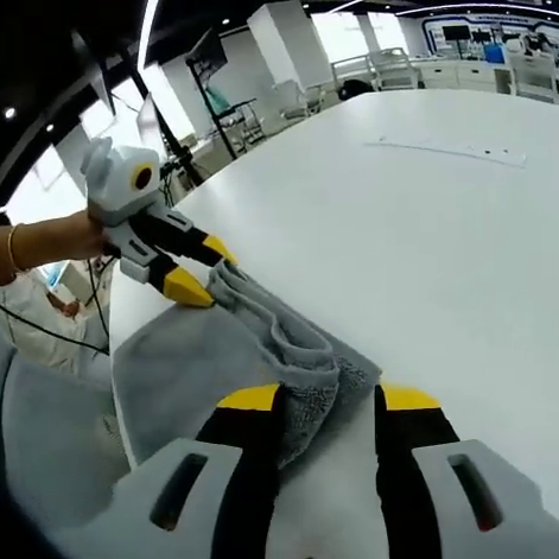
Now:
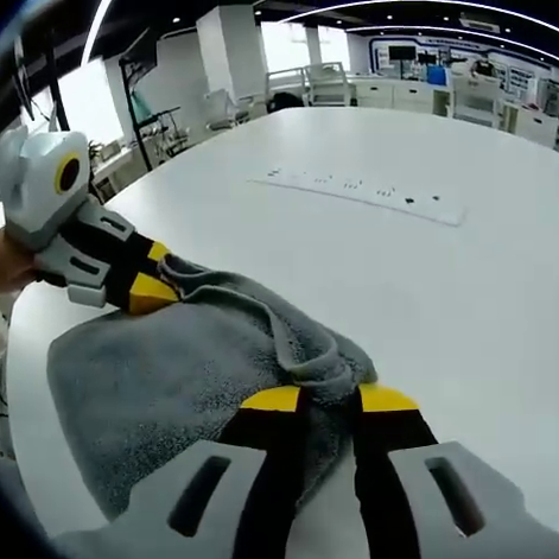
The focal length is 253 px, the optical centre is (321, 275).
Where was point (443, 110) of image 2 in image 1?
[506, 89]
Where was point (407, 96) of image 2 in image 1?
[470, 76]
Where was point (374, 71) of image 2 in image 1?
[433, 53]
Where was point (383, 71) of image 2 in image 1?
[442, 52]
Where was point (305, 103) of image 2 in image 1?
[375, 89]
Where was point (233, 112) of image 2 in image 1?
[304, 101]
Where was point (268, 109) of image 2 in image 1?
[340, 96]
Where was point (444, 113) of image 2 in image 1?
[508, 91]
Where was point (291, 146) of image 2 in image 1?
[387, 121]
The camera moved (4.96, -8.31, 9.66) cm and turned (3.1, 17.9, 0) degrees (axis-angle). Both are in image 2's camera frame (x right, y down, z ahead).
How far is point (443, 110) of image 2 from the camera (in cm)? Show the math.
Same point in image 1: (506, 89)
Lens distortion: too large to triangulate
Depth by eye ~ 190.7 cm
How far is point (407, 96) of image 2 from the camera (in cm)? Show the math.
Same point in image 1: (470, 76)
Lens distortion: too large to triangulate
Depth by eye ~ 187.8 cm
